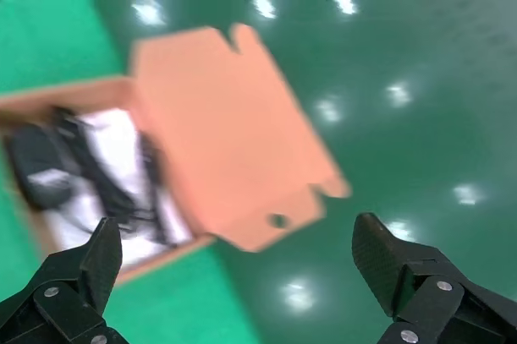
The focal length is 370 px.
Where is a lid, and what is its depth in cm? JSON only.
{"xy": [251, 162], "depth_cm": 50.1}
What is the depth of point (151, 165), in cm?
50.3
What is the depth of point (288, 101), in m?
0.567
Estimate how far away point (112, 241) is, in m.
0.137
